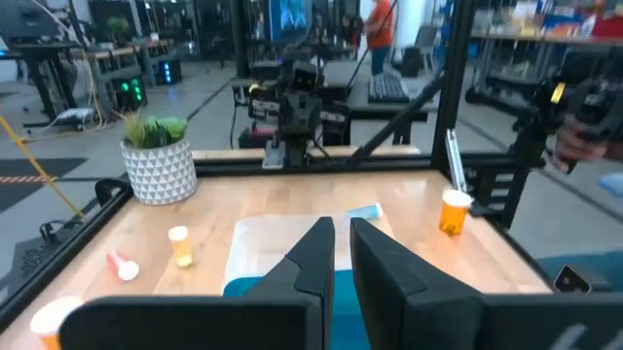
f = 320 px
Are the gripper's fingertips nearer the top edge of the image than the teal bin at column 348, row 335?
Yes.
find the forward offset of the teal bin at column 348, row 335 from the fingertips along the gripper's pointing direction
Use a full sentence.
The forward offset of the teal bin at column 348, row 335 from the gripper's fingertips along the gripper's pointing direction is 19.3 centimetres.
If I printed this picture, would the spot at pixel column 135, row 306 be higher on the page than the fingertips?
No.
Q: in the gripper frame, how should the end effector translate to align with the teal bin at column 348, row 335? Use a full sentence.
To aim the arm at the teal bin at column 348, row 335, jog it 3.1 centimetres right and 25.2 centimetres down.
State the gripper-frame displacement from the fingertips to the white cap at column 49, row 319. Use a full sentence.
Reaching the white cap at column 49, row 319 means the fingers travel 28.5 centimetres left, 19.3 centimetres down and 15.6 centimetres forward.
